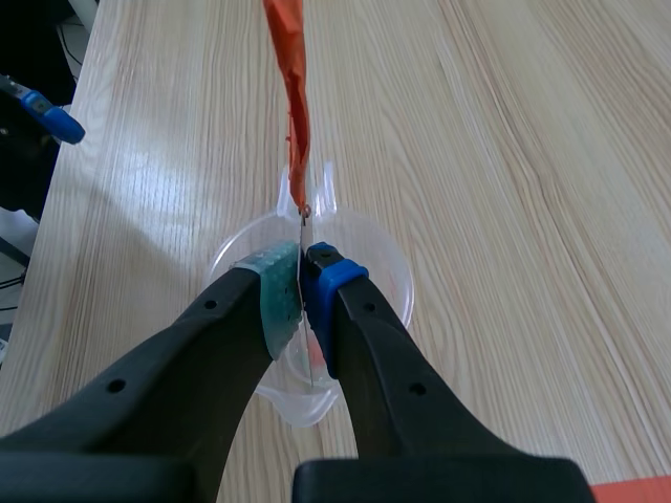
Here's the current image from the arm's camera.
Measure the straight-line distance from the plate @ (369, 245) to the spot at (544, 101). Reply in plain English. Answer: Around 0.220 meters, point to point.
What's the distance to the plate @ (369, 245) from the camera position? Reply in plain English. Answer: It's 0.297 meters away.
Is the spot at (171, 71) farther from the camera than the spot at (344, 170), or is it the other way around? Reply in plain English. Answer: Probably the spot at (171, 71).
